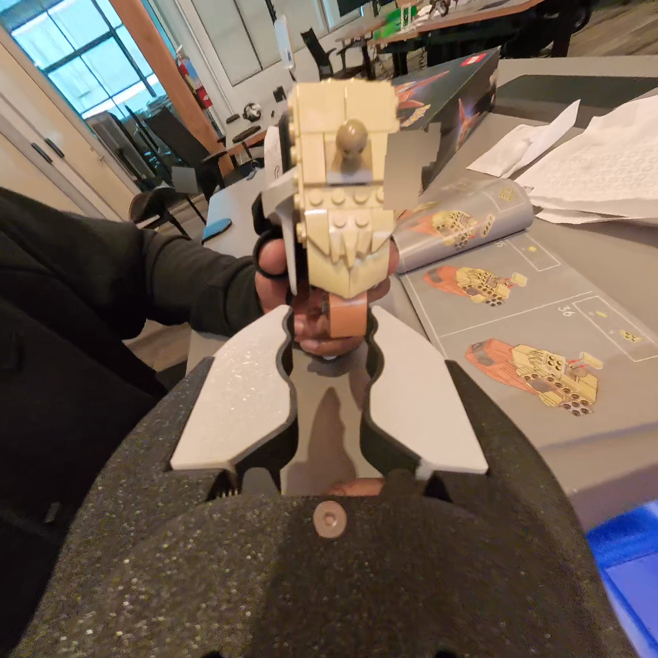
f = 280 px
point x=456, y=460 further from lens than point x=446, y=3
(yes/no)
no

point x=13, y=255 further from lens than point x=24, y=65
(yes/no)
no

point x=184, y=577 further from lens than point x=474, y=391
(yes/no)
no

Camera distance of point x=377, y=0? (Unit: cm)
429.3

